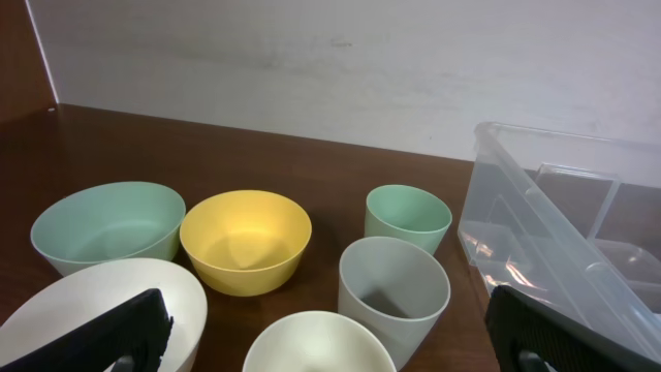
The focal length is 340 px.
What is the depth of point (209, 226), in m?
0.339
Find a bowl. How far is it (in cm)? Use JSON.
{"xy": [246, 228], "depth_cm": 36.9}
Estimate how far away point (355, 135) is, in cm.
61.7
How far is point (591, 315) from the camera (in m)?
0.187
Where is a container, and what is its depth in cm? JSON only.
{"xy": [561, 231], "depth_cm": 21.0}
